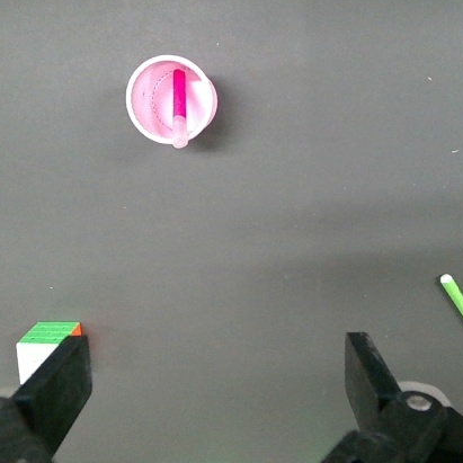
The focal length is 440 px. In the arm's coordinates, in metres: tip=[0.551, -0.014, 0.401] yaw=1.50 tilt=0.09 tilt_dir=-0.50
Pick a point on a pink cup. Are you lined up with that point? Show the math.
Pink cup: at (149, 91)
Going straight down, the gripper lands at: (250, 193)
Offset right in the image ≈ -0.115 m
Offset up in the image ≈ 0.127 m
Image right, in the arm's axes = (cos(yaw), sin(yaw)) = (cos(1.50), sin(1.50)) = (0.071, 0.997)
Image up, in the arm's axes = (-sin(yaw), cos(yaw)) = (-0.997, 0.071)
Move = offset right × image right + offset up × image up = -0.115 × (0.071, 0.997) + 0.127 × (-0.997, 0.071) = (-0.135, -0.106) m
Target = tip + move = (0.551, -0.014) + (-0.135, -0.106) = (0.416, -0.120) m
Distance to move = √((-0.135)² + (-0.106)²) = 0.172 m
Lined up (within 0.02 m)? 0.172 ≥ 0.02, so no
